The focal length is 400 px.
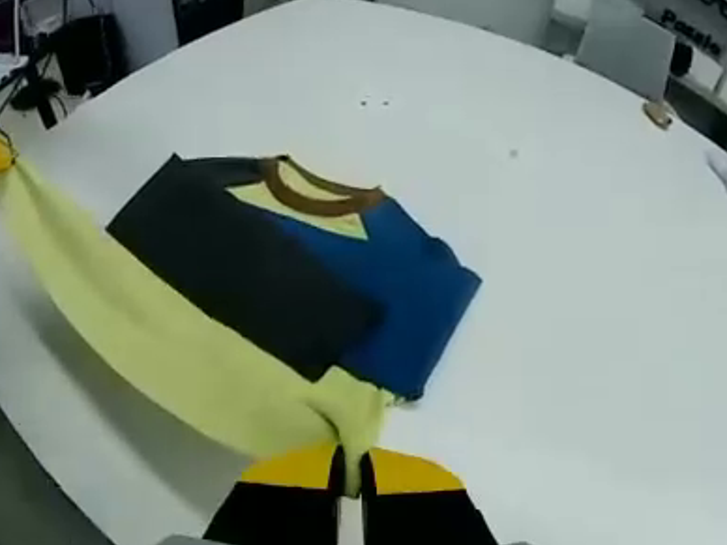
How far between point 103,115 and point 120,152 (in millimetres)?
152

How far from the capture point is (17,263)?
0.33m

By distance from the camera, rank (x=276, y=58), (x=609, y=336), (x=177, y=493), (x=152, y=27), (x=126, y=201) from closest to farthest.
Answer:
1. (x=177, y=493)
2. (x=609, y=336)
3. (x=126, y=201)
4. (x=276, y=58)
5. (x=152, y=27)

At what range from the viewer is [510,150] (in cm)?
51.0

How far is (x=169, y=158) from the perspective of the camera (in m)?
0.45

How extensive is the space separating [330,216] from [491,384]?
8.71 inches

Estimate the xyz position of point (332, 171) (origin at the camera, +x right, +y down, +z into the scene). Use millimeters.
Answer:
(-35, -117, 447)

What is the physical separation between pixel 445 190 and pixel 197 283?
0.939 feet

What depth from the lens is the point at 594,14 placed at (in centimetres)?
124.1

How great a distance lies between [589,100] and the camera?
2.232 feet

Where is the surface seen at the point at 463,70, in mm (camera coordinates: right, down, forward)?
(197, -385, 671)

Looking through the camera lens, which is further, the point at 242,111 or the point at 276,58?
the point at 276,58

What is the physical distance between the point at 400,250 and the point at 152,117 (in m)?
0.44

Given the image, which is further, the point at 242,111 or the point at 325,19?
the point at 325,19

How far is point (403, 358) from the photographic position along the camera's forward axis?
308mm

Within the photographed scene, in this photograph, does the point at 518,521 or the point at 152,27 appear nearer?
the point at 518,521

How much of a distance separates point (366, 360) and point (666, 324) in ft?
1.14

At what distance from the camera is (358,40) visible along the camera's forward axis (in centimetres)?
72.6

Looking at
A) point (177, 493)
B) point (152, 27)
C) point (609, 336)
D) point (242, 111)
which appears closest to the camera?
point (177, 493)

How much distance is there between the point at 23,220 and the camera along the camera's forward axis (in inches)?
7.60

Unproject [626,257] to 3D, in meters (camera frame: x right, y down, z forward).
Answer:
(0.324, -0.017, 0.408)

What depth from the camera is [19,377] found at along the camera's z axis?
0.25 metres

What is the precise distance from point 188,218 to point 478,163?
1.169ft
